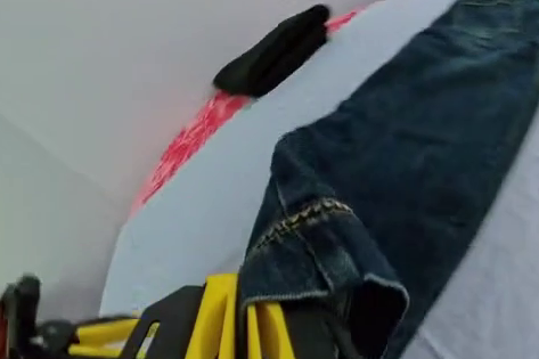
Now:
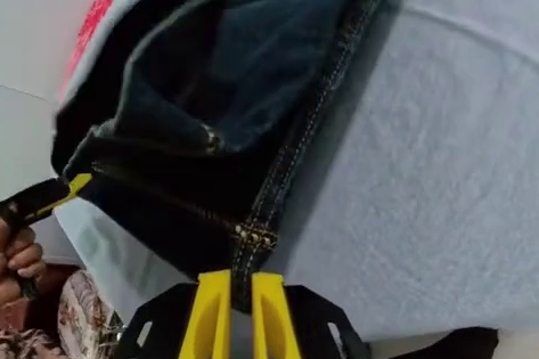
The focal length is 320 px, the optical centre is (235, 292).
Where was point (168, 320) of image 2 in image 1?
on the gripper
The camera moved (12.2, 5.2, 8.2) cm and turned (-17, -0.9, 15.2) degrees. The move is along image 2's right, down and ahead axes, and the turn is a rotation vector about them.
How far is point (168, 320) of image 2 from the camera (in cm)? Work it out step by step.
Same point in image 1: it moves with the camera, so can't triangulate
Depth by eye ≈ 9.7 cm
